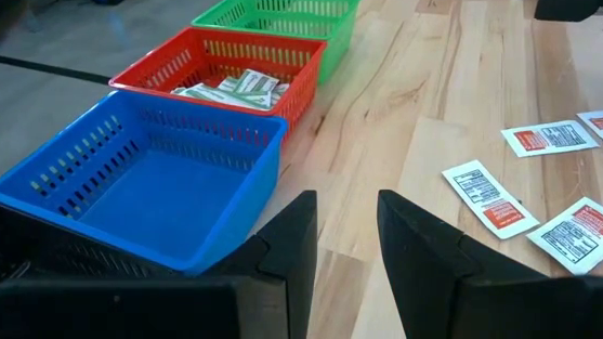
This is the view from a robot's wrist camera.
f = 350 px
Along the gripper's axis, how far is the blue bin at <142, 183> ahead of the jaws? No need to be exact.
15 centimetres
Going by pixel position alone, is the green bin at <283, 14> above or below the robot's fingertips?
above
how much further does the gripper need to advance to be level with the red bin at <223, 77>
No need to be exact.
28 centimetres
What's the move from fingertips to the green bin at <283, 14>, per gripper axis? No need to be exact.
left by 5 centimetres; up by 6 centimetres; forward by 36 centimetres
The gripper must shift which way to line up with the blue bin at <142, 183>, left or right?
left
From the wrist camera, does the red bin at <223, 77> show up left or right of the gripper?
left
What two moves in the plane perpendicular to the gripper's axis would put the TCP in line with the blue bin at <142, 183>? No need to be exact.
left by 15 centimetres; down by 6 centimetres
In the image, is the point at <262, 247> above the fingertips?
no
